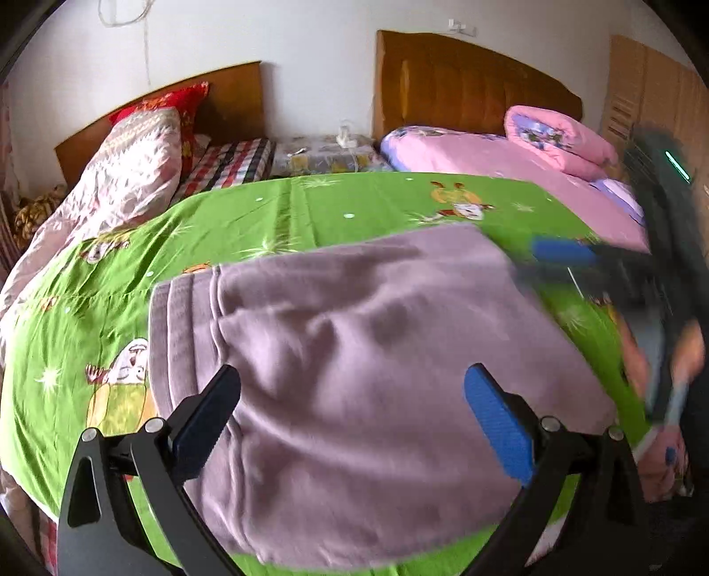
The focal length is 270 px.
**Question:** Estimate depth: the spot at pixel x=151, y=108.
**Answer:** Roughly 80.8cm

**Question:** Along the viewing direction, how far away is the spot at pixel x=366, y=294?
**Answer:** Roughly 18.6cm

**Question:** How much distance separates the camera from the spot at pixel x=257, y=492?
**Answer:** Roughly 9.4cm

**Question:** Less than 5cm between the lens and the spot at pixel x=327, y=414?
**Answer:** No

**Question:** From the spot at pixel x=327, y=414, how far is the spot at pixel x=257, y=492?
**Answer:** Roughly 5.3cm

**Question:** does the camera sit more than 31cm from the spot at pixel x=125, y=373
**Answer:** No

